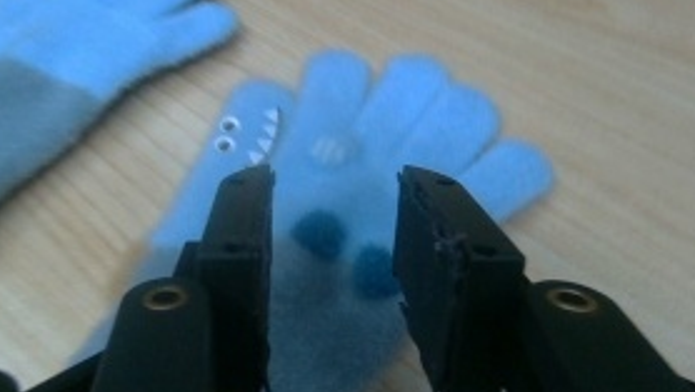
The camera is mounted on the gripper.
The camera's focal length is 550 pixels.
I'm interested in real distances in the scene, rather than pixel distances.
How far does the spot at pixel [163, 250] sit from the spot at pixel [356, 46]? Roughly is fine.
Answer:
92 millimetres.
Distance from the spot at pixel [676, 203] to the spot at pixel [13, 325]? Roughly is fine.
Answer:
178 millimetres.
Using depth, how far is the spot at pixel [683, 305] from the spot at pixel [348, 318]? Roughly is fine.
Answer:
90 millimetres.
